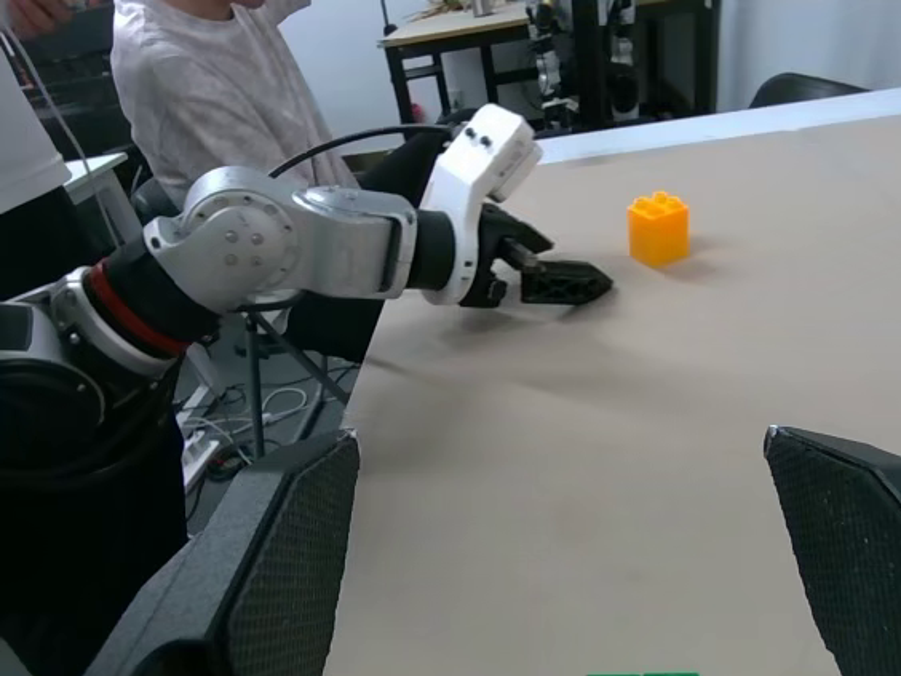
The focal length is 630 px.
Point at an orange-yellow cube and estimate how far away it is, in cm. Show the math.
Location: (658, 219)
Endpoints: (658, 192), (658, 266)
Size in pixels = 266 - 192 = 74 px
Physical size ~ 5.9 cm
Distance = focal length * physical size / size in pixels = 630 * 5.9 / 74 = 50.2 cm
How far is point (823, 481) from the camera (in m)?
0.085
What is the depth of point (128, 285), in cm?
33.2
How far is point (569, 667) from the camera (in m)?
0.229
